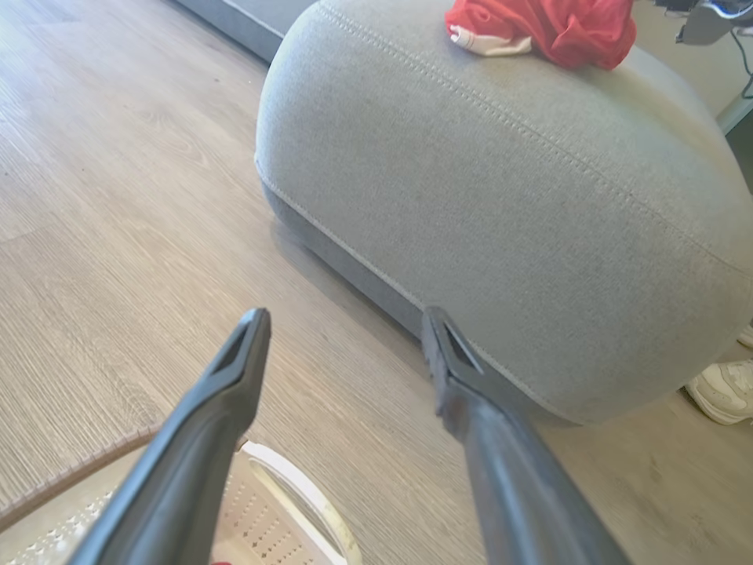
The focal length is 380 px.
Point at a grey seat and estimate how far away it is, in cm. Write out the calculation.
Position in the image: (512, 189)
Opposite edges: (280, 48), (749, 320)
Apparent size = √((749 - 280)² + (320 - 48)²) = 542 px
Actual size ≈ 52.6 cm
Depth = focal length × actual size / apparent size = 380 × 52.6 / 542 = 36.9 cm
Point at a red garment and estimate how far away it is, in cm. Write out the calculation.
Position in the image: (582, 30)
Opposite edges: (480, 34), (635, 34)
Apparent size = 635 - 480 = 155 px
Actual size ≈ 15.3 cm
Depth = focal length × actual size / apparent size = 380 × 15.3 / 155 = 37.5 cm
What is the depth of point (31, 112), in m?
0.63
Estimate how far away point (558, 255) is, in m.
0.35
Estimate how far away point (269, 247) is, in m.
0.61
